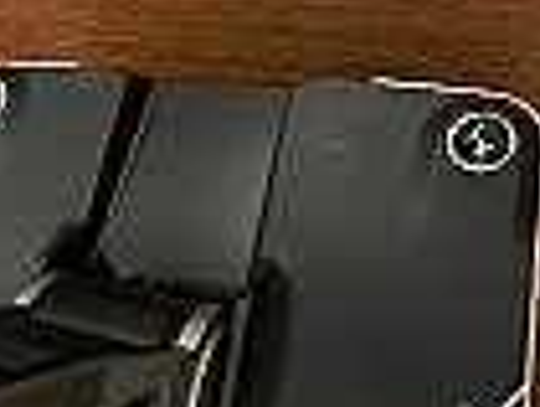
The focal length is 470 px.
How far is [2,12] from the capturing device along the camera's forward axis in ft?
3.043

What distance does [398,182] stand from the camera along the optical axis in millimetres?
426

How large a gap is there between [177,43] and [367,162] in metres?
0.494

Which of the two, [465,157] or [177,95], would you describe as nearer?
[465,157]

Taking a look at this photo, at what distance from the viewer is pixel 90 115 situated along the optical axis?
20.21 inches

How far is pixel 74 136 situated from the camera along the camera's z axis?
510 mm

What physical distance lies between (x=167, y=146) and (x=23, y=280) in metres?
0.211

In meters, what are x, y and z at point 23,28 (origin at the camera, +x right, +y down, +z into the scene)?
(-0.493, -0.351, 0.904)

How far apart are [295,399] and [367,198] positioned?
185 millimetres

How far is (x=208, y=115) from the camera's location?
53.2 cm

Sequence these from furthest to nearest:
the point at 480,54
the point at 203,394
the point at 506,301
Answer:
the point at 480,54 > the point at 506,301 > the point at 203,394

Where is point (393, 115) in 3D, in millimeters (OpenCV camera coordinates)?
(114, -81, 442)

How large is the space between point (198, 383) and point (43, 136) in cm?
35.1

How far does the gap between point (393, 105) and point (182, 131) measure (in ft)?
0.762

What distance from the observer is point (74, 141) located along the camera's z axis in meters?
0.509

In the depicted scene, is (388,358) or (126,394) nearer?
(126,394)

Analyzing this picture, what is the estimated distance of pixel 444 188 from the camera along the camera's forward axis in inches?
16.37

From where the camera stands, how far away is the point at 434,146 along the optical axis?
1.395 ft

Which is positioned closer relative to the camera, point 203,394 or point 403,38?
point 203,394

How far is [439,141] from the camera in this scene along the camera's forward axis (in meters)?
0.425

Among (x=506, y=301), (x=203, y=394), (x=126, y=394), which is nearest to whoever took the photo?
(x=126, y=394)

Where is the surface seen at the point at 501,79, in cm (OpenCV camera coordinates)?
(32.6, -17.5, 68.1)

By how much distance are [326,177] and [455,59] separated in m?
0.377
